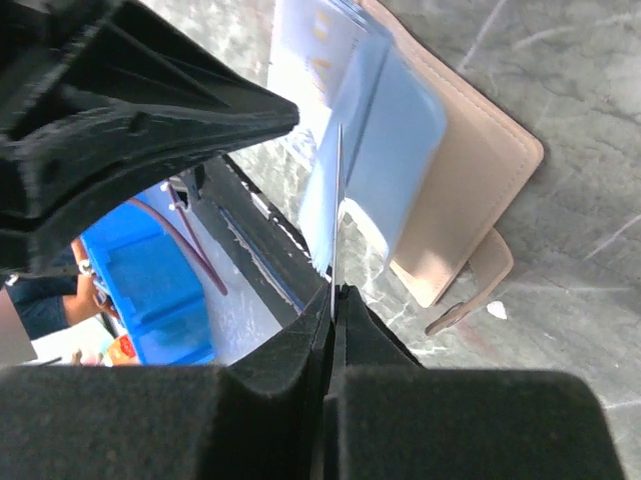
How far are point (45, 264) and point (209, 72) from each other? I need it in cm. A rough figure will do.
10cm.
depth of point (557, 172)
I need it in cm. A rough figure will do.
13cm.
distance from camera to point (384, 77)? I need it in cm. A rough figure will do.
17cm.
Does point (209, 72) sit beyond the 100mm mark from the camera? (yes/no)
Yes.
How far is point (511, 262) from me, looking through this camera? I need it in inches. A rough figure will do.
6in.
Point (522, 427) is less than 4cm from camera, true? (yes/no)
Yes.
